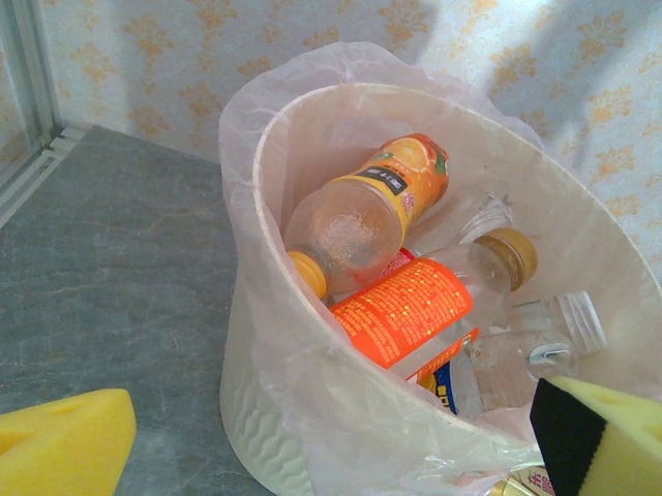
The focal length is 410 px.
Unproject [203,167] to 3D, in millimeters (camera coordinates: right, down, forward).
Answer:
(-186, -123, 617)

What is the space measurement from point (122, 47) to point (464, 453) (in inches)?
22.95

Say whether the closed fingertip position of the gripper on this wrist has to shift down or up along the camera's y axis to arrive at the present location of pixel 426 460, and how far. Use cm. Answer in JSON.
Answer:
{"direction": "down", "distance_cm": 5.0}

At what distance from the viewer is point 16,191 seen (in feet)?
1.627

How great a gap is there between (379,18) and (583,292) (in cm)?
36.9

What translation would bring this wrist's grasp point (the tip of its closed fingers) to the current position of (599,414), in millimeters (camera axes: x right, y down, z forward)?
(47, -6, -23)

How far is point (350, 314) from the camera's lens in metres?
0.198

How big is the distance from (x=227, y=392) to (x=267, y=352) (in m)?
0.208

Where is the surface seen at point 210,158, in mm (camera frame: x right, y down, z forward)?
(-179, -140, 629)

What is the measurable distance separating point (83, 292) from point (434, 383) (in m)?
0.387

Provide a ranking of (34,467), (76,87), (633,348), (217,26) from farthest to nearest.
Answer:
(76,87), (217,26), (633,348), (34,467)

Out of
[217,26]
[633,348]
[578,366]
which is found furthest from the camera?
[217,26]

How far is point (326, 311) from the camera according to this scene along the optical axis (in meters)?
0.162

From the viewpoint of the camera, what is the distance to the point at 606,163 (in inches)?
22.38

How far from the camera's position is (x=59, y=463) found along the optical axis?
7.2cm

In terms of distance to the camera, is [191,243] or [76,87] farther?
[76,87]

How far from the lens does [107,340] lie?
41.5 cm

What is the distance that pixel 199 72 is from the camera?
53.0 centimetres

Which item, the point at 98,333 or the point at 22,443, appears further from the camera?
the point at 98,333

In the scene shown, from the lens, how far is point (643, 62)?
469 mm

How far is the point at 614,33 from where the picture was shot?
450 millimetres

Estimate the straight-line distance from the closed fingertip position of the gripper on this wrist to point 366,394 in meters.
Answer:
0.064

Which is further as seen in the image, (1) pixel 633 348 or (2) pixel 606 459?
(1) pixel 633 348

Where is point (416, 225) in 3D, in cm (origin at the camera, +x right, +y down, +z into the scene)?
(7.0, -1.8, 31.5)

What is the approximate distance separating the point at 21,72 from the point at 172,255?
30.9 centimetres

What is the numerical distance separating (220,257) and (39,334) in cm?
20.7

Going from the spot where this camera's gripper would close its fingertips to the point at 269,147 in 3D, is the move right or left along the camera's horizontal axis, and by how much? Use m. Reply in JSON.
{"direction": "left", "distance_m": 0.032}
